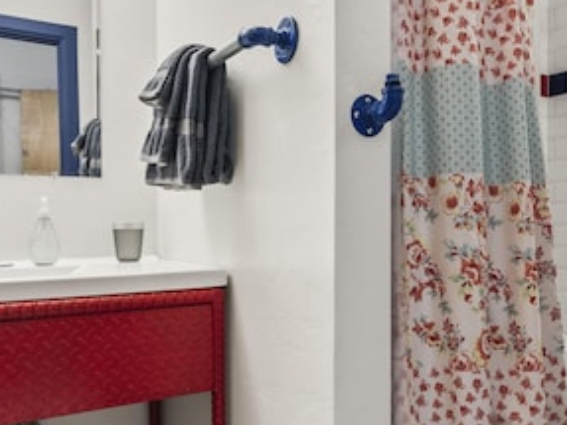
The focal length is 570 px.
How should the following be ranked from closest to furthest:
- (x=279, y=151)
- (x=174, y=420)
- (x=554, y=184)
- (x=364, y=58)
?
(x=364, y=58)
(x=279, y=151)
(x=174, y=420)
(x=554, y=184)

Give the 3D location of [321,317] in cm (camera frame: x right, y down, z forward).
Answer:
(7, 18, 96)

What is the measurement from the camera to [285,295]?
1.07 metres

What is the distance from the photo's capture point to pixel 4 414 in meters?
1.08

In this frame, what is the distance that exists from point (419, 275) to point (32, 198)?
3.81ft

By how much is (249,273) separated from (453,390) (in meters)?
0.48

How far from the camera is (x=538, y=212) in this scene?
1242mm

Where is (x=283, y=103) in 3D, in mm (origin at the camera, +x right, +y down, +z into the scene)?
(4, -209, 1094)

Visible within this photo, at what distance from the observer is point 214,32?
140cm

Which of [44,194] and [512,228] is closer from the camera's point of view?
[512,228]

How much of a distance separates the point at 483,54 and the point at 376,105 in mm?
431

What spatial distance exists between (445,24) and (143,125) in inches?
41.6

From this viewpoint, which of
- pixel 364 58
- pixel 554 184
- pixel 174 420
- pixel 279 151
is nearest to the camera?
pixel 364 58

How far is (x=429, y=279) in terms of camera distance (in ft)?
3.49

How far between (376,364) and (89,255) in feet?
3.55

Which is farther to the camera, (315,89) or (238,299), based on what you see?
(238,299)

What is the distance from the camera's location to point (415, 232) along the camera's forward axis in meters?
1.06

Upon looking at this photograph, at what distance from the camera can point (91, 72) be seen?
68.9 inches

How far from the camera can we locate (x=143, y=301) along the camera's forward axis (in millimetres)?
1202

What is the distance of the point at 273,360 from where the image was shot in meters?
1.13

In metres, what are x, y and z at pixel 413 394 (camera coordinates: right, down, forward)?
(0.25, 0.34, 1.06)

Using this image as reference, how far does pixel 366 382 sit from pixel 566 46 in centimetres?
215
